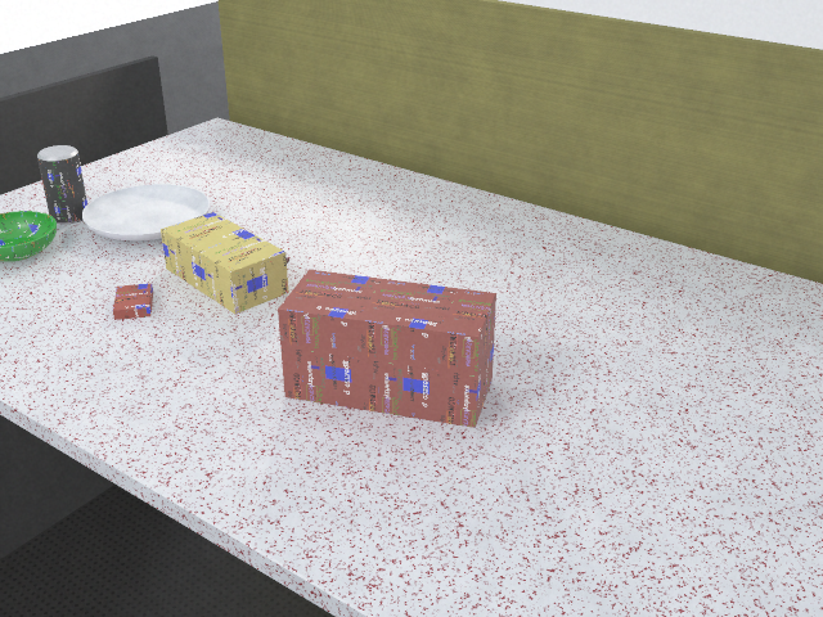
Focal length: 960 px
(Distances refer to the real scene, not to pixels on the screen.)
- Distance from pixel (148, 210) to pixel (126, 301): 34.8 cm
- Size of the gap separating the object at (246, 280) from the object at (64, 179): 25.6 cm
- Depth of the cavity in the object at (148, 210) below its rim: 2.2 cm
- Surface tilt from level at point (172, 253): 90°
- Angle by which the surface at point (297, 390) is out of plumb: 0°
